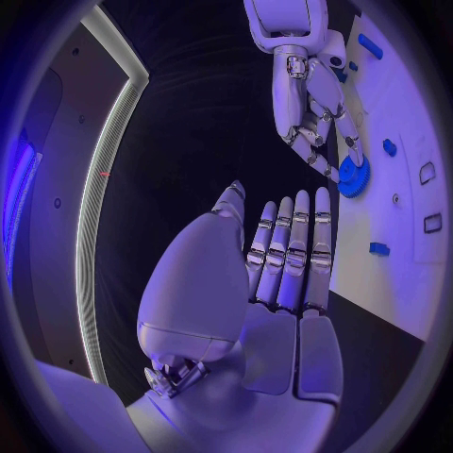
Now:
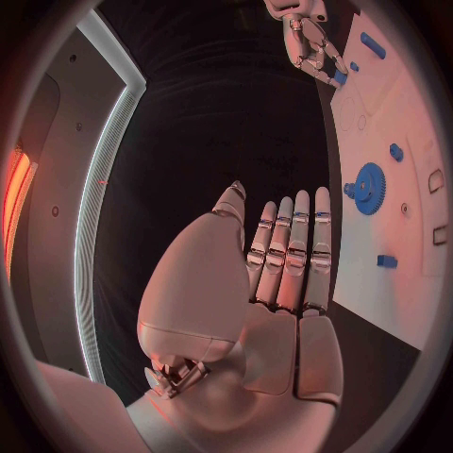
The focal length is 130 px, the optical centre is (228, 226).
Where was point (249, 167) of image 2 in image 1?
[251, 162]
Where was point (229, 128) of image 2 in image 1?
[232, 123]
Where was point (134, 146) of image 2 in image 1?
[137, 139]
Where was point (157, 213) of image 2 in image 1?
[159, 205]
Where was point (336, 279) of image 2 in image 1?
[331, 271]
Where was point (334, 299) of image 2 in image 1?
[329, 290]
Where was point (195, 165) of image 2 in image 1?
[198, 158]
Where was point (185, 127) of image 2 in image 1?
[188, 121]
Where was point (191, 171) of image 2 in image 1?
[193, 164]
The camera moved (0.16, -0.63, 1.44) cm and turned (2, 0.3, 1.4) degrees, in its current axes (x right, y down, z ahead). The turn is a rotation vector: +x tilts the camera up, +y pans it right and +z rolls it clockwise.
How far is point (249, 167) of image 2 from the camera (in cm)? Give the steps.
Match in image 1: (251, 162)
Lens distortion: too large to triangulate
Depth by eye: about 61.9 cm
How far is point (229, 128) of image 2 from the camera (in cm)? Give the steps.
Match in image 1: (232, 123)
Lens distortion: too large to triangulate
Depth by eye: about 66.9 cm
